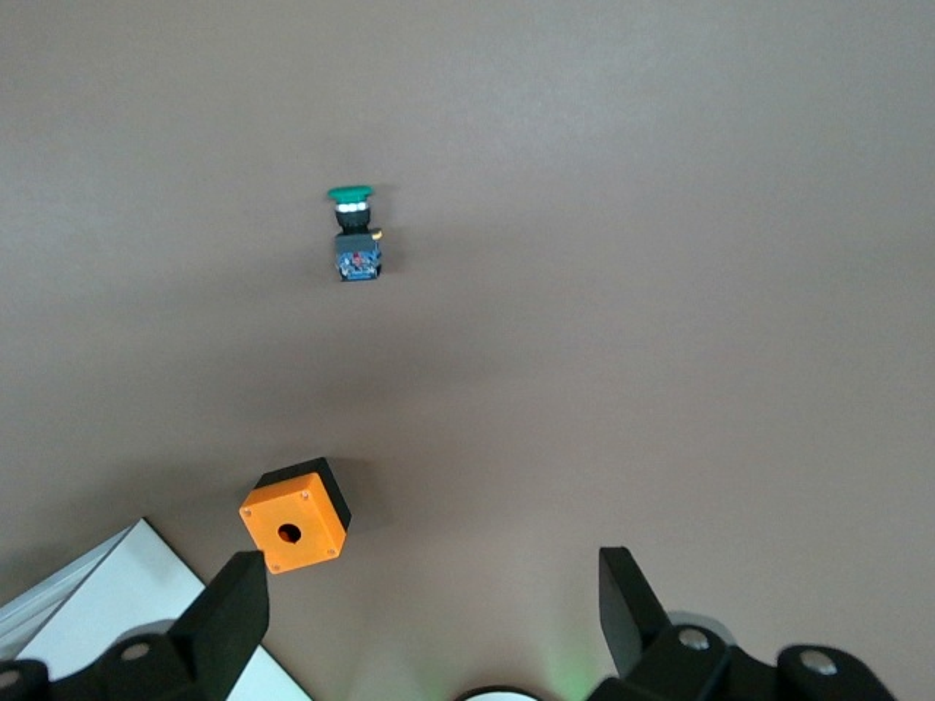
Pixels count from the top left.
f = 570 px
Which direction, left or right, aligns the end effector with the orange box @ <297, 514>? left
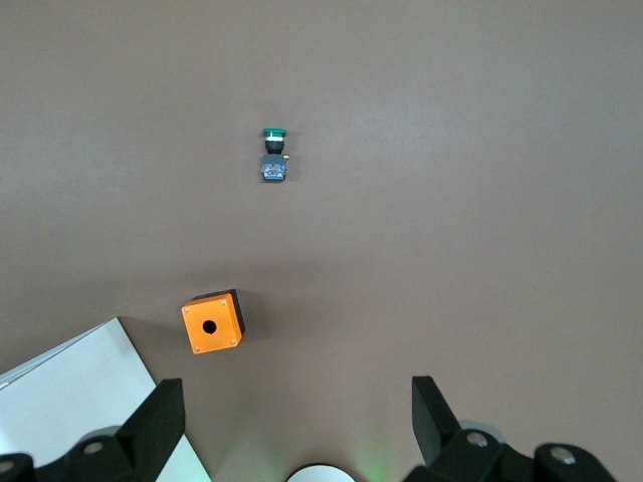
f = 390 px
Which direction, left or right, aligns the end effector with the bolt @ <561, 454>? right
